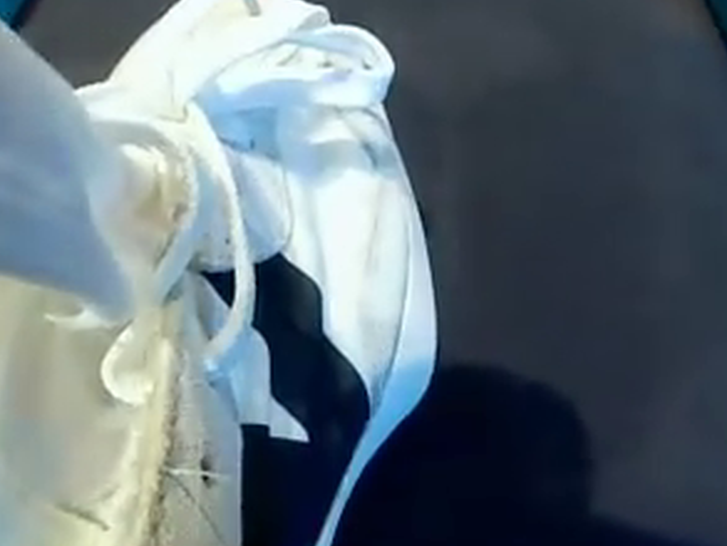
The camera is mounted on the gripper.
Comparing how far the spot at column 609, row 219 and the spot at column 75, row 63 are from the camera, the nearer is the spot at column 609, row 219.
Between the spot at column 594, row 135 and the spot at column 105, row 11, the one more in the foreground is the spot at column 594, row 135.
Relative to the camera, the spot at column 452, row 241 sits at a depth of eighteen centimetres.
